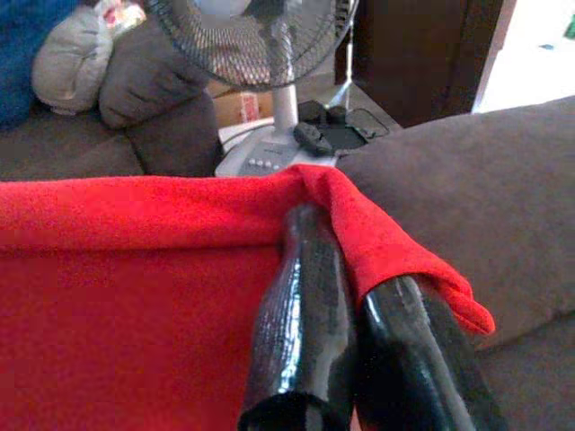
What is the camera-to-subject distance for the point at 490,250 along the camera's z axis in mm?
324

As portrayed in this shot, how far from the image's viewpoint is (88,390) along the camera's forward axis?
0.099 m

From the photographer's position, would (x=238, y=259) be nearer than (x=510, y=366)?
Yes

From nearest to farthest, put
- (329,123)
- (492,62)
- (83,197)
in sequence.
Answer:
(83,197), (329,123), (492,62)

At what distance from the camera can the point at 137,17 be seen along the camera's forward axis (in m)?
1.006

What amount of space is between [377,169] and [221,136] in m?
0.589

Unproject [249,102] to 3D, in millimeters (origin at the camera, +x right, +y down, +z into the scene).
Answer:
(-96, -279, 953)

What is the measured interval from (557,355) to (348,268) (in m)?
0.374

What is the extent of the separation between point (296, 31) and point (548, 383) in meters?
0.495

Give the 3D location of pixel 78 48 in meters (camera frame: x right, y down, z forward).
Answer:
(-0.444, -0.343, 0.776)

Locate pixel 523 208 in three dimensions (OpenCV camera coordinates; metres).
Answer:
(0.226, 0.000, 0.341)

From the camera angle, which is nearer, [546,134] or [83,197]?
[83,197]

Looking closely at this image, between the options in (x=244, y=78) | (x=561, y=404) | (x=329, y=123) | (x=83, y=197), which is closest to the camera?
(x=83, y=197)

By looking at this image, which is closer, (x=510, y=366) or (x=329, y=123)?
(x=510, y=366)

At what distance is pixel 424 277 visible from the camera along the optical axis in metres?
0.062

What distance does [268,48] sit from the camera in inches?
20.92

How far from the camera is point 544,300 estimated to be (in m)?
0.327

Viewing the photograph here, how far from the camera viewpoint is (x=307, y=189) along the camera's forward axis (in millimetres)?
99

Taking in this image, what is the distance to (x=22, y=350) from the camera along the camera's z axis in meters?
0.099

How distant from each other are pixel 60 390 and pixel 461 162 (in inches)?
14.82

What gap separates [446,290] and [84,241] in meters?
0.087

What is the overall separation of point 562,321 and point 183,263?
392 mm

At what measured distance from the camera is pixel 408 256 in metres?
0.064
